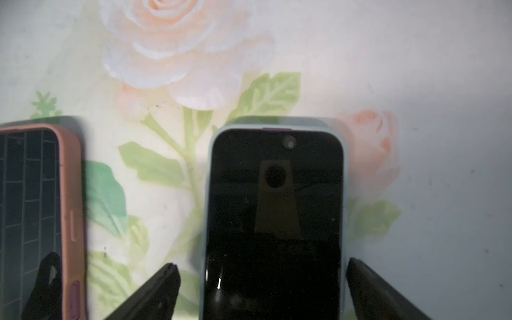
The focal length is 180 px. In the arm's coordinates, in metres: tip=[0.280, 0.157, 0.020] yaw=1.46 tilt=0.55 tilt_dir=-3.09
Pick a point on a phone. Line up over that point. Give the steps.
Phone: pixel (274, 266)
Spot straight below the gripper: (259, 268)
Offset right in the image ~ 0.008 m
Offset up in the image ~ 0.002 m
Image right, in the arm's axes = (cos(yaw), sin(yaw)) = (cos(1.46), sin(1.46)) = (0.111, 0.994)
Image up, in the arm's axes = (-sin(yaw), cos(yaw)) = (-0.994, 0.111)
Move = offset right * image right + offset up * image up = 0.008 * (0.111, 0.994) + 0.002 * (-0.994, 0.111) = (-0.001, 0.008) m
Goal = tip + move = (0.280, 0.157) + (-0.001, 0.008) = (0.279, 0.165) m
Length of the move = sqrt((-0.001)**2 + 0.008**2) = 0.008 m
Lined up already (within 0.02 m)? 0.008 < 0.02, so yes
